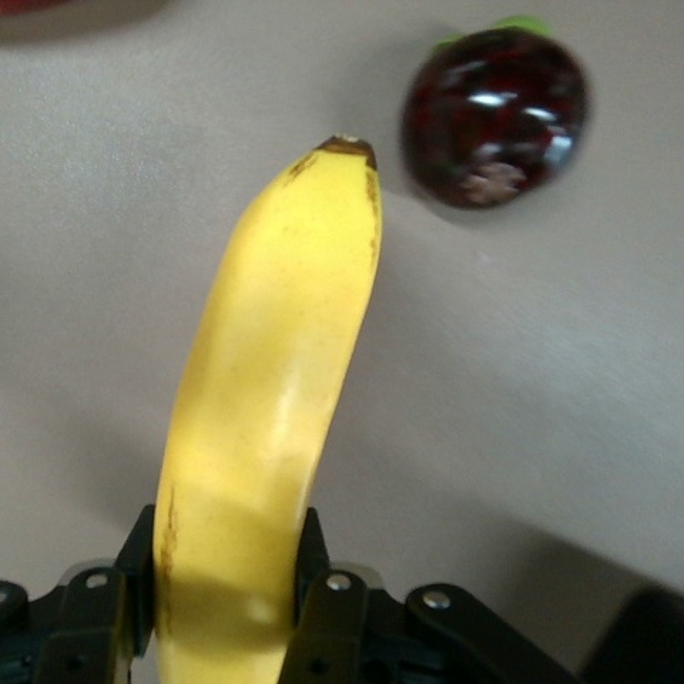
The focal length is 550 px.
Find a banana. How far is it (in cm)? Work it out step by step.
Position in the image: (274, 345)
Edge pixels: (178, 392), (328, 427)
Size in pixels = √((328 - 178)² + (427 - 392)²) = 154 px
Actual size ≈ 3.5 cm
Distance = focal length · actual size / size in pixels = 550 · 3.5 / 154 = 12.5 cm
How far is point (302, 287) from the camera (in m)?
0.117
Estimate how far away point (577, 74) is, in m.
0.176
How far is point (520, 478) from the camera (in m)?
0.253
